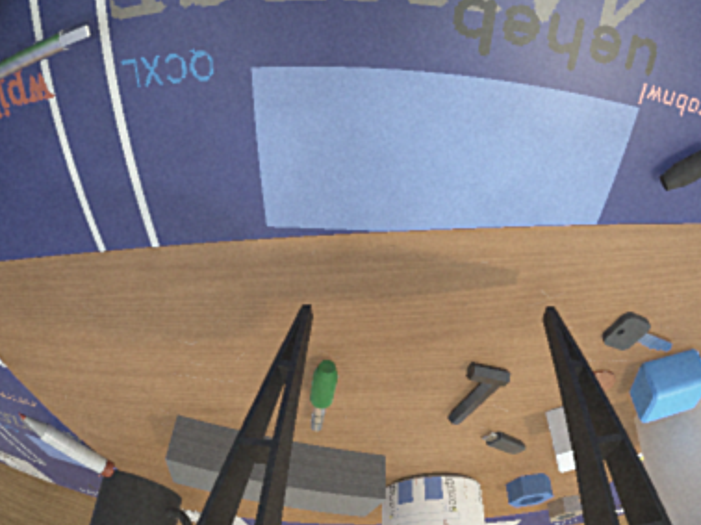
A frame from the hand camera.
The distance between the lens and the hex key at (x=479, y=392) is 184mm.
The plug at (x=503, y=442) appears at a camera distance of 222mm.
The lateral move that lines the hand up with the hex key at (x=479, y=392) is 28mm to the right.
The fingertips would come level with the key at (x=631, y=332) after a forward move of 16mm.
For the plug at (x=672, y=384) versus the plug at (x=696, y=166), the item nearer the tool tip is the plug at (x=696, y=166).
